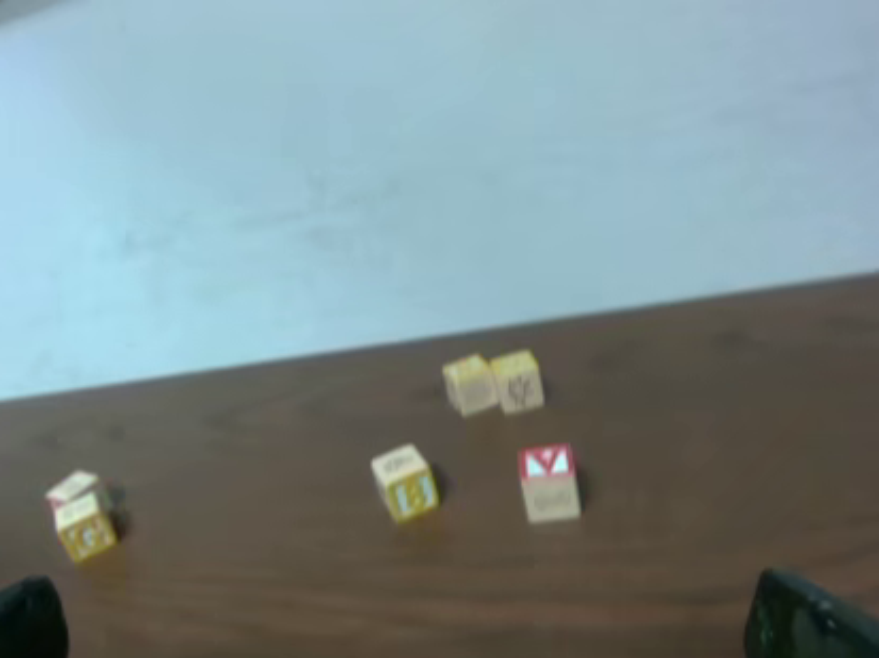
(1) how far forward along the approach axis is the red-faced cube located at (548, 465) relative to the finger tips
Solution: 254 millimeters
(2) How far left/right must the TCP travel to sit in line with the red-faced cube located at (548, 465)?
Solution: Right by 84 millimeters
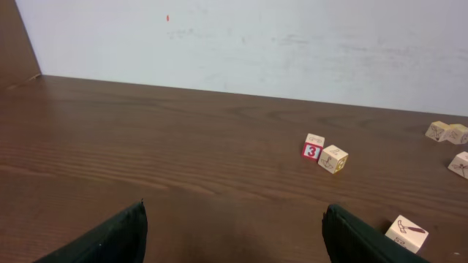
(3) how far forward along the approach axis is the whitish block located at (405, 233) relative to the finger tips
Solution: 109 millimeters
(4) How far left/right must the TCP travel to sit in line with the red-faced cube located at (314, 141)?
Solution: Right by 132 millimeters
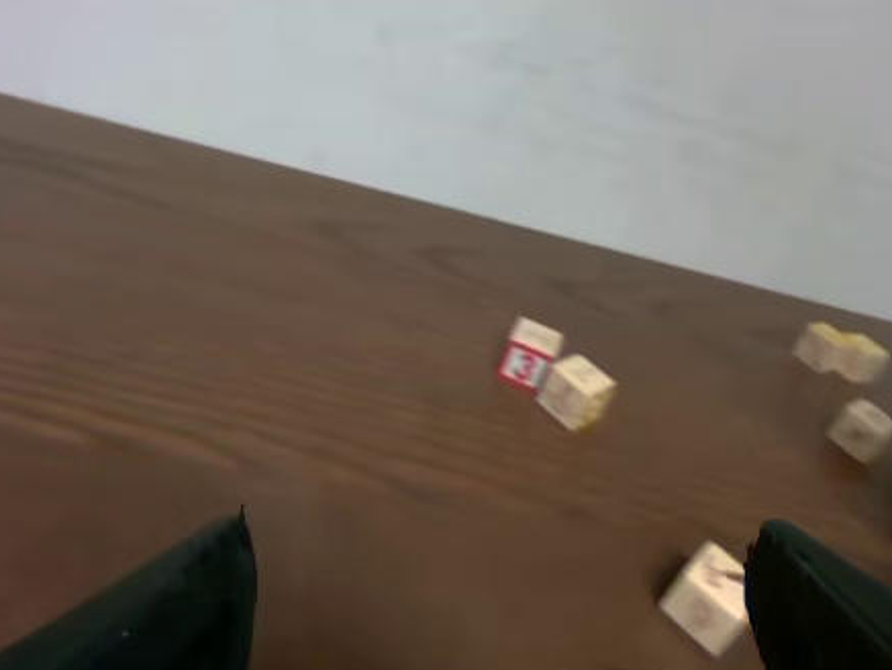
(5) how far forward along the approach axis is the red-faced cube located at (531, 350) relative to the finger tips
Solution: 286 millimeters
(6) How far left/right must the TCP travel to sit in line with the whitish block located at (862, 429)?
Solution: Right by 253 millimeters
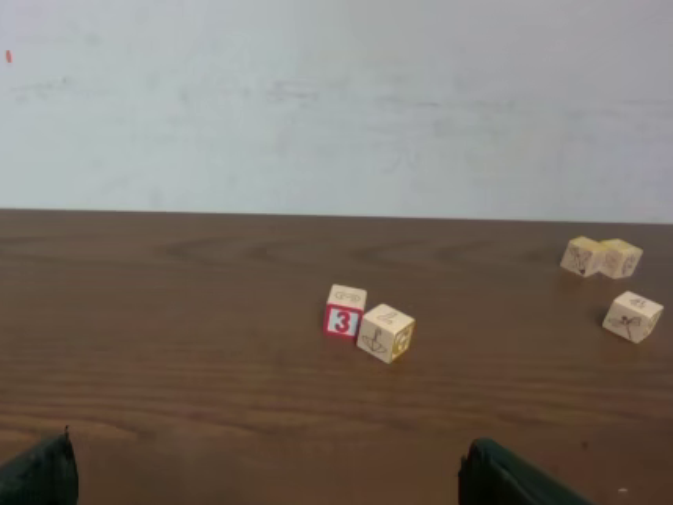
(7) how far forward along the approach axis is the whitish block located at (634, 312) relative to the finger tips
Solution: 300 millimeters
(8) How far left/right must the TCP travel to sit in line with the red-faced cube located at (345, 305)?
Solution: Right by 60 millimeters
